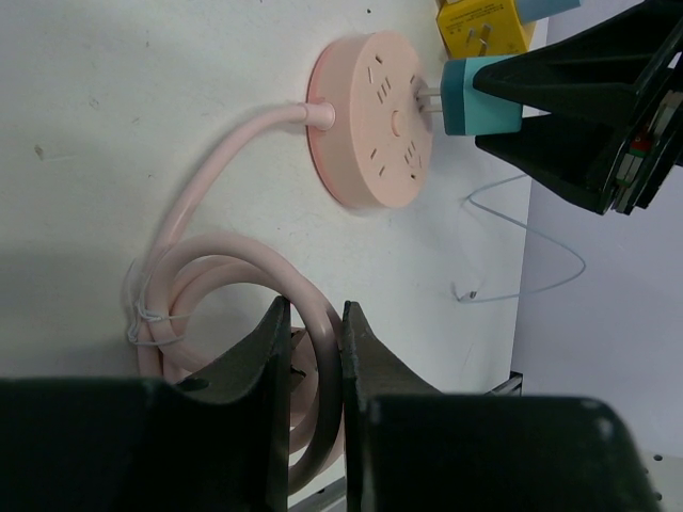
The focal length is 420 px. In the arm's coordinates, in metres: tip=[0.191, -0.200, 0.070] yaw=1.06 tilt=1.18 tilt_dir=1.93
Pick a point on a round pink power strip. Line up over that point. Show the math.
Round pink power strip: pixel (370, 159)
Going straight down, the gripper lands at: (213, 291)
Error right in the image ≈ 0.082 m
Error up in the image ≈ 0.064 m
Image right, in the arm's axes = (cos(yaw), sin(yaw)) = (cos(1.06), sin(1.06)) = (0.489, 0.872)
Image up, in the arm's axes = (-sin(yaw), cos(yaw)) = (-0.872, 0.489)
Move = error right × image right + error up × image up = 0.082 × (0.489, 0.872) + 0.064 × (-0.872, 0.489) = (-0.016, 0.103) m
Target = tip + move = (0.191, -0.200) + (-0.016, 0.103) = (0.175, -0.097) m
Distance to move = √((-0.016)² + 0.103²) = 0.104 m
Lined up to begin with (within 0.02 m)? 0.104 ≥ 0.02, so no
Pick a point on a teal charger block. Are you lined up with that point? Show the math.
Teal charger block: pixel (473, 112)
Going straight down, the gripper lands at: (213, 291)
Error right in the image ≈ 0.129 m
Error up in the image ≈ 0.094 m
Image right, in the arm's axes = (cos(yaw), sin(yaw)) = (cos(1.06), sin(1.06)) = (0.489, 0.872)
Image up, in the arm's axes = (-sin(yaw), cos(yaw)) = (-0.872, 0.489)
Move = error right × image right + error up × image up = 0.129 × (0.489, 0.872) + 0.094 × (-0.872, 0.489) = (-0.019, 0.158) m
Target = tip + move = (0.191, -0.200) + (-0.019, 0.158) = (0.172, -0.042) m
Distance to move = √((-0.019)² + 0.158²) = 0.159 m
Lined up (within 0.02 m)? 0.159 ≥ 0.02, so no
